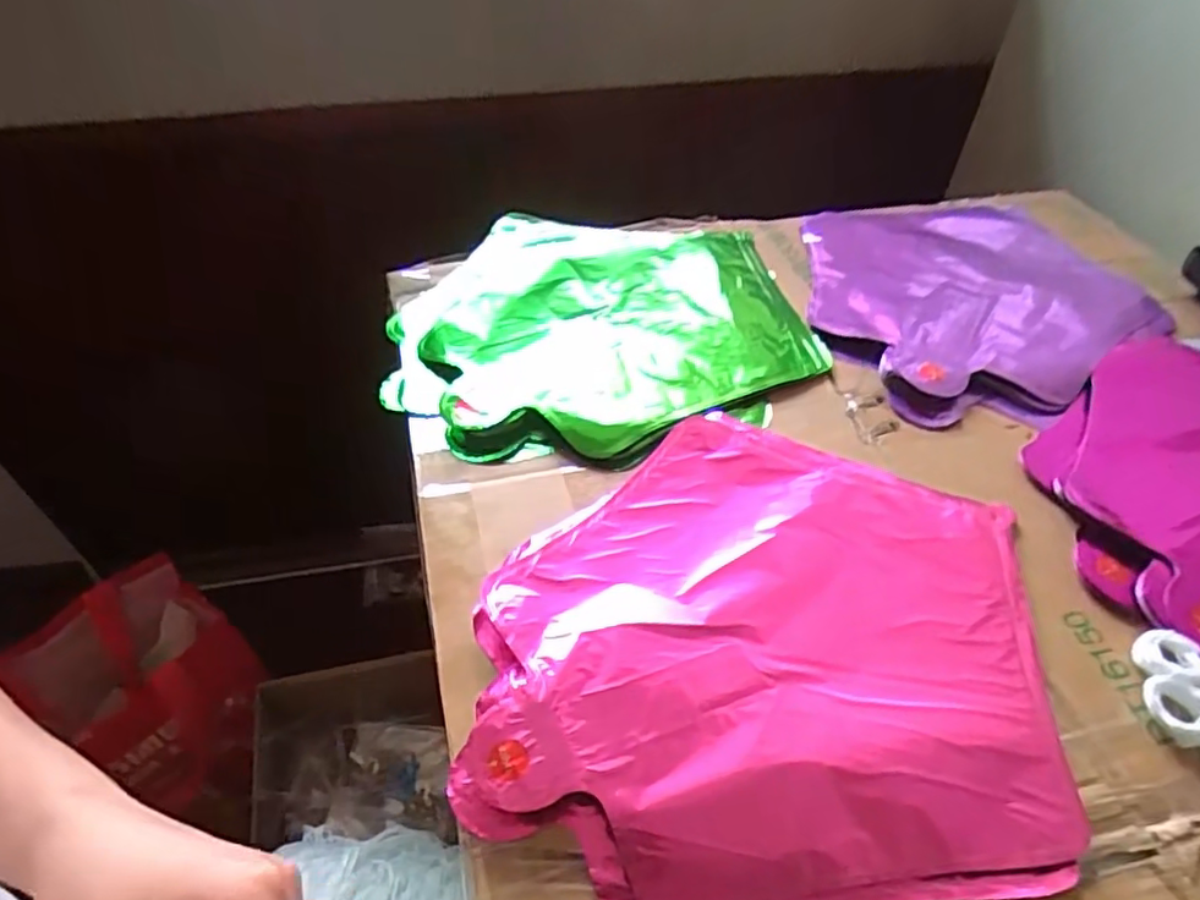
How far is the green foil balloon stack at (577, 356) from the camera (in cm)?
46.0
